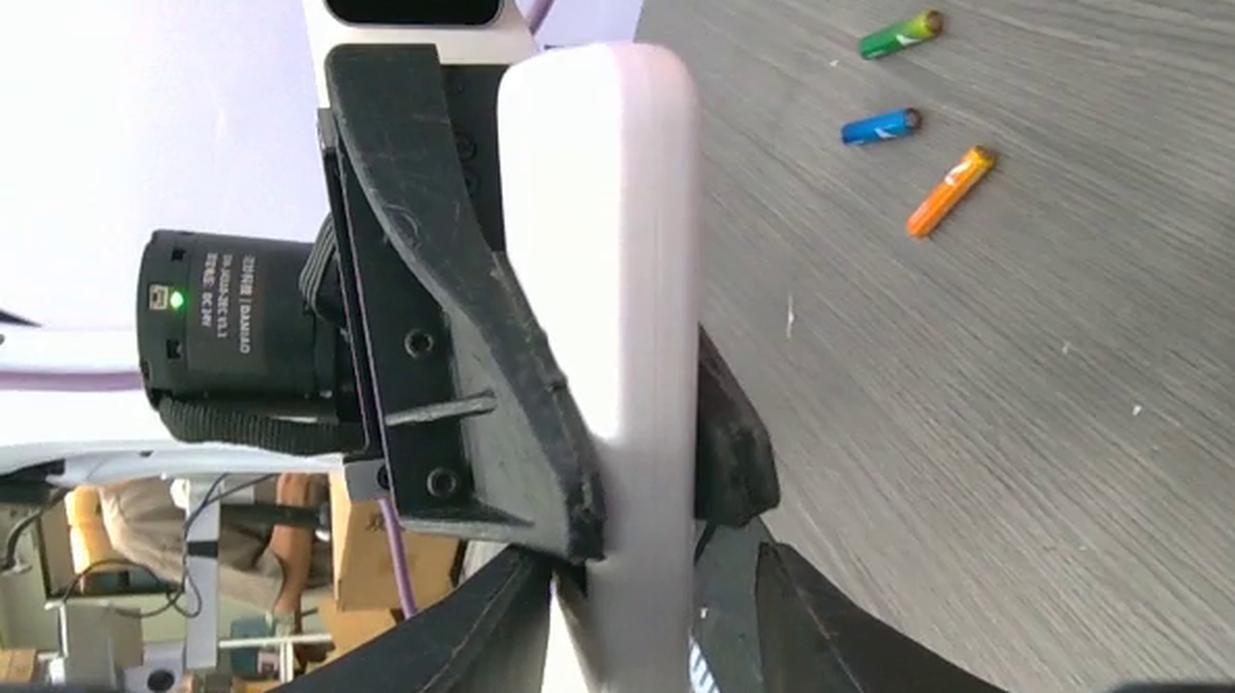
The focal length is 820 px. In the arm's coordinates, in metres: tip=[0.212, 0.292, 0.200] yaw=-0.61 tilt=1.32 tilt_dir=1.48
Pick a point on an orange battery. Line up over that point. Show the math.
Orange battery: pixel (980, 158)
Where the gripper would land: (1228, 552)
Error right in the picture ≈ -0.069 m
Error up in the picture ≈ 0.148 m
Picture right, in the arm's axes = (cos(yaw), sin(yaw)) = (cos(-0.61), sin(-0.61)) = (0.820, -0.573)
Picture up, in the arm's axes = (-sin(yaw), cos(yaw)) = (0.573, 0.820)
Move = error right · picture right + error up · picture up = -0.069 · (0.820, -0.573) + 0.148 · (0.573, 0.820) = (0.028, 0.161) m
New position = tip + move = (0.212, 0.292) + (0.028, 0.161) = (0.240, 0.453) m
Distance to move = √(0.028² + 0.161²) = 0.163 m
Lined up before moving (within 0.02 m)? 0.163 ≥ 0.02, so no
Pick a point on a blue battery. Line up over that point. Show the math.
Blue battery: pixel (897, 123)
Where the gripper would land: (1228, 552)
Error right in the picture ≈ -0.109 m
Error up in the picture ≈ 0.180 m
Picture right, in the arm's axes = (cos(yaw), sin(yaw)) = (cos(-0.61), sin(-0.61)) = (0.820, -0.573)
Picture up, in the arm's axes = (-sin(yaw), cos(yaw)) = (0.573, 0.820)
Move = error right · picture right + error up · picture up = -0.109 · (0.820, -0.573) + 0.180 · (0.573, 0.820) = (0.014, 0.210) m
New position = tip + move = (0.212, 0.292) + (0.014, 0.210) = (0.226, 0.502) m
Distance to move = √(0.014² + 0.210²) = 0.210 m
Lined up before moving (within 0.02 m)? 0.210 ≥ 0.02, so no
